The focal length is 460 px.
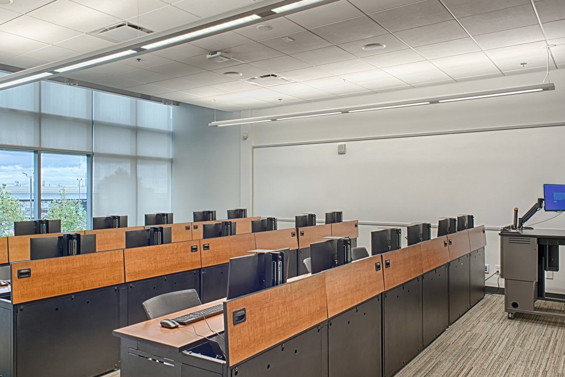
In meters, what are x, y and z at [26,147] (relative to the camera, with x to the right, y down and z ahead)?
(-4.44, -0.71, 7.80)

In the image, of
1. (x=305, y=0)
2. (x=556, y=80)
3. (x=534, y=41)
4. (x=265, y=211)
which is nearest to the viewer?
(x=305, y=0)

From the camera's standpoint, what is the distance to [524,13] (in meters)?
4.67

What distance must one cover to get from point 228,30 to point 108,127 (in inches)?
255

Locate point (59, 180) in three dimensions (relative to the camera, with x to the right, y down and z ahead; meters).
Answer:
(-4.16, -0.15, 8.38)

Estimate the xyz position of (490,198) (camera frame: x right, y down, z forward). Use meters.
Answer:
(3.22, 0.16, 7.42)

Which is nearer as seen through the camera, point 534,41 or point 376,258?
point 376,258

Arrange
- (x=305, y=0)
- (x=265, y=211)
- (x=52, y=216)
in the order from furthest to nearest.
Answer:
(x=265, y=211) > (x=52, y=216) > (x=305, y=0)

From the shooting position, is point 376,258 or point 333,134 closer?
point 376,258

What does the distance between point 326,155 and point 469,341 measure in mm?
4998

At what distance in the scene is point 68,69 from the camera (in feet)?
15.6

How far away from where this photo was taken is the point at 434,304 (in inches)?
184

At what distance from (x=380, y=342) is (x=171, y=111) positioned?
28.0 feet

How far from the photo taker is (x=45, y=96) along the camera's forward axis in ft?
26.7

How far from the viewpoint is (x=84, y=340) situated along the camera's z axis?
11.7ft

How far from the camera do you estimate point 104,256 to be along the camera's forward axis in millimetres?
3725

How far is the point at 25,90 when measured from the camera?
7.83 metres

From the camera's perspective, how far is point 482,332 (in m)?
5.08

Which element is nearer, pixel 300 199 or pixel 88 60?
pixel 88 60

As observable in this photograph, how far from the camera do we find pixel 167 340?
2327mm

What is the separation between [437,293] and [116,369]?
3.14 meters

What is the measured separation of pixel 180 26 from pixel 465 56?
4040 mm

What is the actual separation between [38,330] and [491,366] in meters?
3.71
